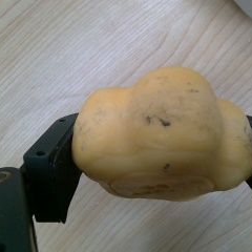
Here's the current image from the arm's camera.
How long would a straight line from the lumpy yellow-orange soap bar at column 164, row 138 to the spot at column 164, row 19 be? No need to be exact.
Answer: 117 millimetres
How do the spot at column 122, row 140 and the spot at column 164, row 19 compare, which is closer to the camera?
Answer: the spot at column 122, row 140
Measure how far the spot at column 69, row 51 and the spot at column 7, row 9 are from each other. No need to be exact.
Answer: 49 millimetres
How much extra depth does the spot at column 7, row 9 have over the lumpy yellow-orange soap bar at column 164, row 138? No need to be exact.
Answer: 94 millimetres
